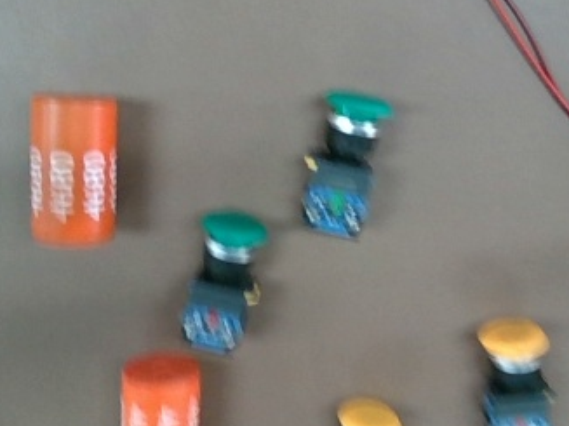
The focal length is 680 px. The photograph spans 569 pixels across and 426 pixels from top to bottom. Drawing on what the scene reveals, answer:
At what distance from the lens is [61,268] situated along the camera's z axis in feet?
1.39

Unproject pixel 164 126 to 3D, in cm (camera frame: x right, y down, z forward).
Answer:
(-7.0, -5.1, 40.0)

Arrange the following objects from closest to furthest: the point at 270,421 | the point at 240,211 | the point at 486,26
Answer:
1. the point at 486,26
2. the point at 240,211
3. the point at 270,421

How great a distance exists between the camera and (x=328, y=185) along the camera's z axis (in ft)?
1.22

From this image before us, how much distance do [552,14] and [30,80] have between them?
30.2 centimetres

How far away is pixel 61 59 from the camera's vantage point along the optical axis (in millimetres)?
393

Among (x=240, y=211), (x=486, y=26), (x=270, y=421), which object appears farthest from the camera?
(x=270, y=421)

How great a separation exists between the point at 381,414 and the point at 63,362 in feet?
0.67

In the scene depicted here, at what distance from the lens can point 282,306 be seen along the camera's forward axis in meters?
0.42

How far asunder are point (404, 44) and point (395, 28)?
0.033 feet

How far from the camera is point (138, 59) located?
1.283ft

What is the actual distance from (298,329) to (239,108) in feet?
0.47

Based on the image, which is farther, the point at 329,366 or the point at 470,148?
the point at 329,366

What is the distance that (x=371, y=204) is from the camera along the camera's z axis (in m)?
0.40

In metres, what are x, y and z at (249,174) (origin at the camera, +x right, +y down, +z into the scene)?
(-0.020, -0.023, 0.404)

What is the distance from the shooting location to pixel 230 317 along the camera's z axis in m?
0.40

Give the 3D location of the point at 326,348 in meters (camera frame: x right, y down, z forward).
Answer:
(0.027, 0.086, 0.427)

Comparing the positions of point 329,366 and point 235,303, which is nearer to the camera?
point 235,303

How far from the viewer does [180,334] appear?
0.43 m

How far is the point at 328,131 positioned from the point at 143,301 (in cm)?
15.9

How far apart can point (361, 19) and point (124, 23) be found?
5.28 inches

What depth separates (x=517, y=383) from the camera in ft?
1.30
